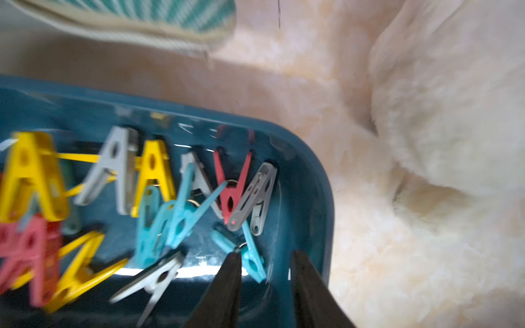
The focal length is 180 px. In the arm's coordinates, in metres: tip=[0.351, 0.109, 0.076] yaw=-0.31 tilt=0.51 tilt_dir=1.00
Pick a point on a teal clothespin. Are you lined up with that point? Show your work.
Teal clothespin: at (252, 256)
Spot straight below the gripper: (254, 228)
Gap right in the image ≈ -0.002 m
Gap up in the image ≈ -0.021 m
Image right, in the arm's axes = (cos(yaw), sin(yaw)) = (cos(-0.31), sin(-0.31)) = (0.952, -0.305)
Image up, in the arm's axes = (-sin(yaw), cos(yaw)) = (0.305, 0.952)
Move = gap right · image right + gap up · image up = -0.002 · (0.952, -0.305) + (-0.021) · (0.305, 0.952) = (-0.008, -0.019) m
Goal = tip + move = (0.351, 0.109) + (-0.008, -0.019) = (0.343, 0.090) m
Length of the move = √((-0.008)² + (-0.019)²) = 0.021 m
Lined up (within 0.02 m)? 0.021 ≥ 0.02, so no
